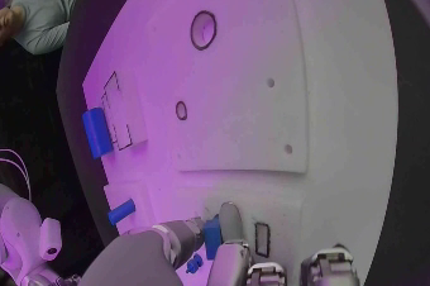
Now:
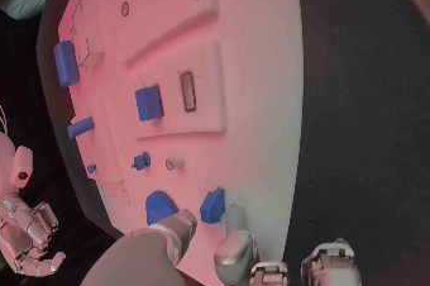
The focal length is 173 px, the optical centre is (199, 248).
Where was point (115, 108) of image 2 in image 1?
[163, 202]
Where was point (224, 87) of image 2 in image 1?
[299, 243]
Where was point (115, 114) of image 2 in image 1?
[162, 208]
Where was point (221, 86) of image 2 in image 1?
[297, 243]
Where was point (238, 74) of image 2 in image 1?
[315, 236]
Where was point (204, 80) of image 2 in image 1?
[281, 235]
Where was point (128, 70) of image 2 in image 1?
[182, 173]
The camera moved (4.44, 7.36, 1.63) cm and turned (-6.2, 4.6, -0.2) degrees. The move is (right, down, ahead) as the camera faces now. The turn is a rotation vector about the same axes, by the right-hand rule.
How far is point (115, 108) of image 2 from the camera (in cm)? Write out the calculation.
Match in image 1: (163, 202)
Lens distortion: too large to triangulate
Depth: about 16.9 cm
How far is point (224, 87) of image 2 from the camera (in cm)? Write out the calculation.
Match in image 1: (299, 243)
Lens distortion: too large to triangulate
Depth: about 9.8 cm
